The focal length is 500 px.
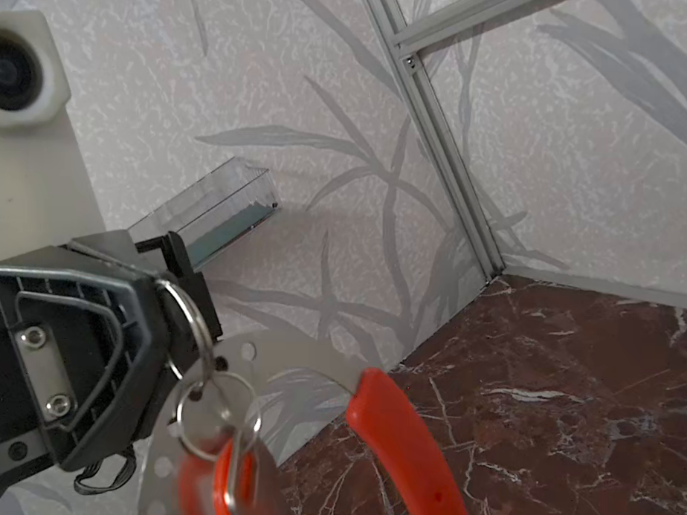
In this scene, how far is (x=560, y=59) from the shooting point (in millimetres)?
660

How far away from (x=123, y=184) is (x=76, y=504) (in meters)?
0.462

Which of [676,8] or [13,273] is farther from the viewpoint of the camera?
[676,8]

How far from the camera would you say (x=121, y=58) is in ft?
2.186

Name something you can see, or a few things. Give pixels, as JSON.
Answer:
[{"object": "keyring", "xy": [236, 493]}]

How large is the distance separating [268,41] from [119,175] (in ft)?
0.928

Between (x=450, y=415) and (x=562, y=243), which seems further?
(x=562, y=243)

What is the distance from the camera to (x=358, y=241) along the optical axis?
86.2 centimetres

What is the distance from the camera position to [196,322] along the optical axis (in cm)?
10.8

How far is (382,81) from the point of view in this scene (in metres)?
0.847

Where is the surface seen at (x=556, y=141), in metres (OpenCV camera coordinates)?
(0.270, -0.136, 0.731)

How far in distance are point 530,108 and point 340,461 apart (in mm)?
515

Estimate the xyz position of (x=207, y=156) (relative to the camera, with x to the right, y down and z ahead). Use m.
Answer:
(-0.204, -0.136, 0.732)

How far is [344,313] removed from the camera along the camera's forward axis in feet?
2.835

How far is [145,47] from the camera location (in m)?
0.680

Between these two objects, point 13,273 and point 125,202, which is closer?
point 13,273

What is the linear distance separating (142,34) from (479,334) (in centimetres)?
62.8

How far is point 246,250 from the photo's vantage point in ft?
2.538
